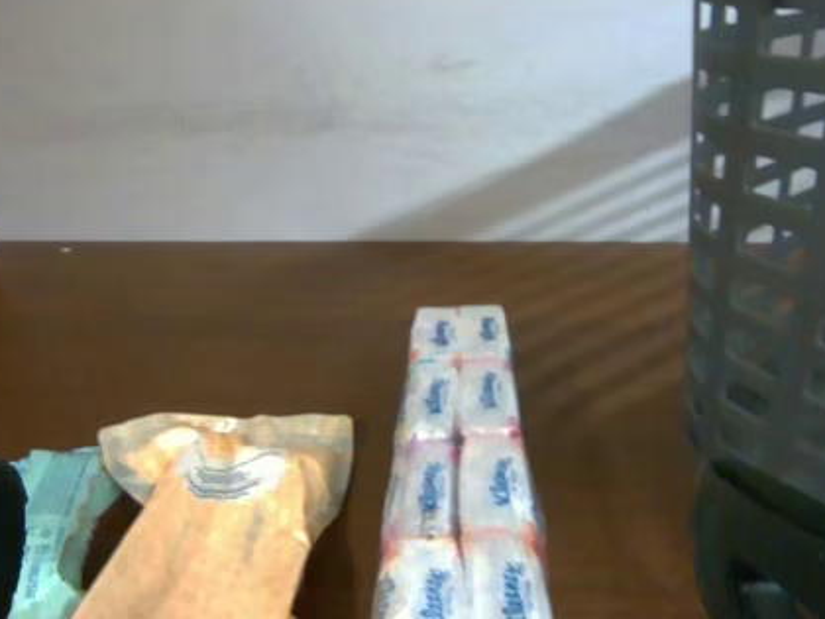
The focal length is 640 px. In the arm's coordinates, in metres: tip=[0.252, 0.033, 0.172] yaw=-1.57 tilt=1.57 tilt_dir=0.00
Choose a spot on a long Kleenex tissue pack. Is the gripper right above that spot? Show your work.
Long Kleenex tissue pack: pixel (464, 533)
Where the gripper would land: below the picture
Gap right in the picture ≈ 0.025 m
Gap up in the picture ≈ 0.098 m
Picture right, in the arm's axes = (cos(yaw), sin(yaw)) = (cos(-1.57), sin(-1.57)) = (0.001, -1.000)
Picture up, in the arm's axes = (-sin(yaw), cos(yaw)) = (1.000, 0.001)
Move = gap right * picture right + gap up * picture up = 0.025 * (0.001, -1.000) + 0.098 * (1.000, 0.001) = (0.098, -0.025) m
Target = tip + move = (0.252, 0.033) + (0.098, -0.025) = (0.350, 0.008) m
Length of the move = sqrt(0.098^2 + (-0.025)^2) = 0.101 m
Lined up (within 0.02 m)? 0.101 >= 0.02, so no
